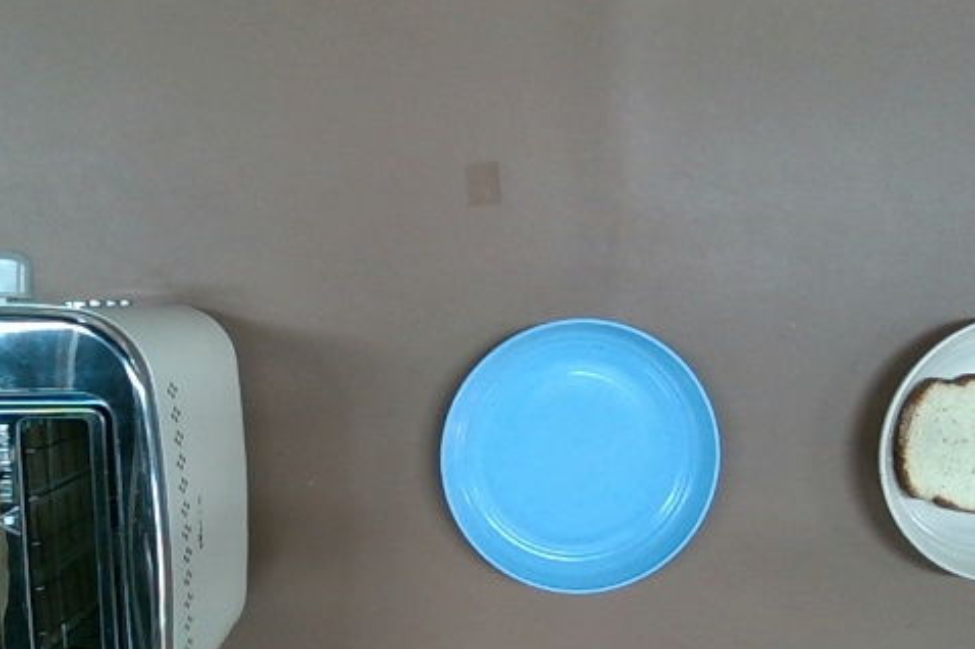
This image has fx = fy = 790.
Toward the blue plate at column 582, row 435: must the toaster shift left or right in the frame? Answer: right
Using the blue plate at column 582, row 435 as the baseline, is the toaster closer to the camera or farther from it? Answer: closer
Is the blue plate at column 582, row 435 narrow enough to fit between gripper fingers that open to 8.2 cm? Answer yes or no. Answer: no
